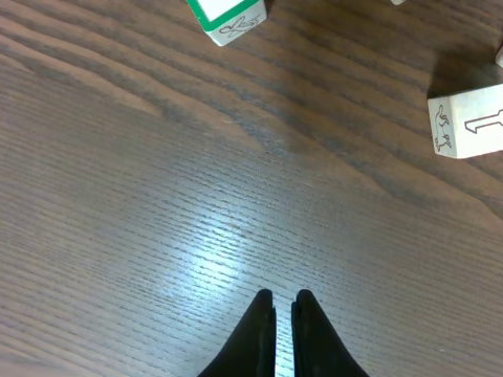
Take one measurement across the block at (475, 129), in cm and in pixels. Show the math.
Actual size ≈ 3.0 cm
Edge pixels: (468, 92), (481, 154)
Size in the image = sqrt((481 - 468)^2 + (154 - 92)^2) = 63 px
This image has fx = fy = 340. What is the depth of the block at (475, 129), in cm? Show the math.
Depth = focal length * actual size / size in the image = 340 * 3.0 / 63 = 16.2 cm
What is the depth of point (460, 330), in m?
0.211
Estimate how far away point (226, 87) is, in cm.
18.5
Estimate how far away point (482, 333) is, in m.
0.211
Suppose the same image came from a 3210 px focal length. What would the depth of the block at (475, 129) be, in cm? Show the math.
Depth = focal length * actual size / size in the image = 3210 * 3.0 / 63 = 152.9 cm
